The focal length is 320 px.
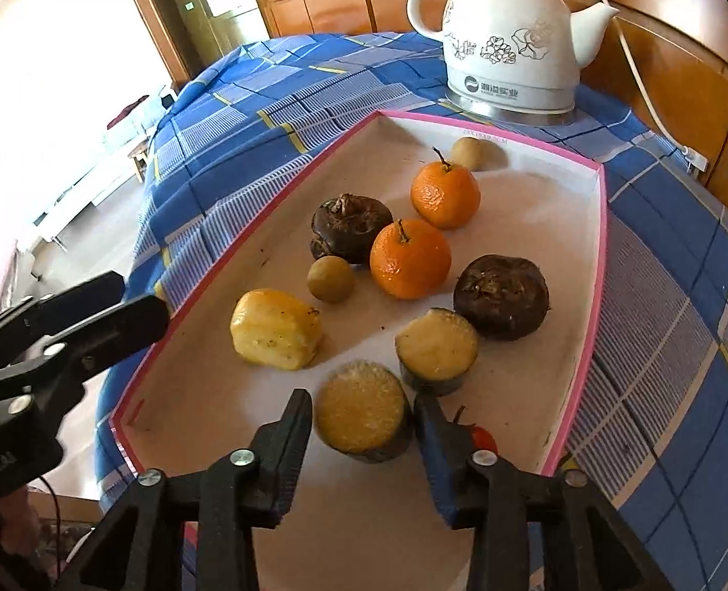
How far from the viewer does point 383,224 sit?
0.17 metres

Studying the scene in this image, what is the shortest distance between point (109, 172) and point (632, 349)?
8.459ft

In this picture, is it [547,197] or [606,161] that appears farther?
[606,161]

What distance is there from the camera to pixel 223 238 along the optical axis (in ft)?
0.69

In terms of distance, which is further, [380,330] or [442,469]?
[380,330]

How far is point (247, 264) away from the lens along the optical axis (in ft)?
0.61

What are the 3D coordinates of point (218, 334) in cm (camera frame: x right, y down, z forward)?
(-8.7, 2.3, 17.4)

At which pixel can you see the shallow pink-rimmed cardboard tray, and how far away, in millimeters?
(486, 142), 205 millimeters

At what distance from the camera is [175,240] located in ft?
0.80

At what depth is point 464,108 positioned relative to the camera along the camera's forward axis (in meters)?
0.28

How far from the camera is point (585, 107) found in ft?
0.88

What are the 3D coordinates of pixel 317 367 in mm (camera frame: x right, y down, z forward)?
(-23, 35, 153)

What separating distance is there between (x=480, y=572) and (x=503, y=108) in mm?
339

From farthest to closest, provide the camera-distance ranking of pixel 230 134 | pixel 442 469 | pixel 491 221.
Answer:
pixel 230 134
pixel 491 221
pixel 442 469

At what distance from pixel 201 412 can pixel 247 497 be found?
0.11 m

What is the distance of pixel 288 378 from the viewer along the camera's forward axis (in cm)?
15.3

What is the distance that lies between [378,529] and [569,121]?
388 mm

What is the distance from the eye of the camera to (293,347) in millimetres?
144
